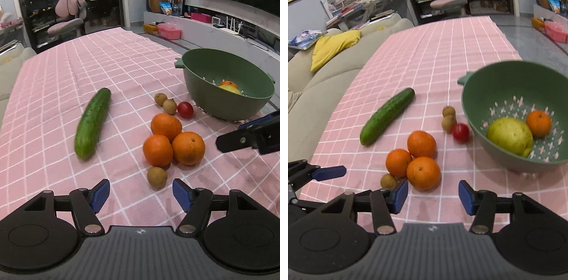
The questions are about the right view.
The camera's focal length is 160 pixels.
The camera sees the small orange near (539, 123) at a depth of 20.1 cm.
Of the yellow-green fruit near (510, 135) and the yellow cushion near (332, 47), the more remote from the camera is the yellow cushion.
The estimated depth of the spot at pixel (392, 257) from the camera is 4.0 cm.
The distance from the camera to the spot at pixel (469, 12) is 168.2 cm.
The range from the camera to the spot at pixel (380, 145) is 31.1 cm.
Measured from the camera, the spot at pixel (551, 188) is 17.4 cm away.
Of the spot at pixel (506, 31) and the spot at pixel (548, 157), the one farther from the camera is the spot at pixel (506, 31).
